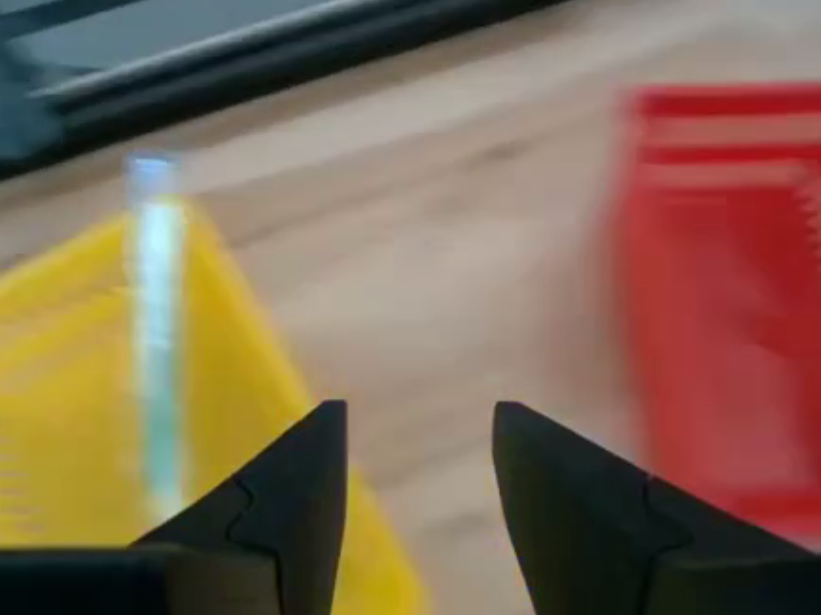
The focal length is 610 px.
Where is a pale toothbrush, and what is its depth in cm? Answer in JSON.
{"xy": [157, 341], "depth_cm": 18.5}
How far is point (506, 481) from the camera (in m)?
0.098
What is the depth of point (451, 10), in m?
0.275
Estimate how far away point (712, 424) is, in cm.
23.0
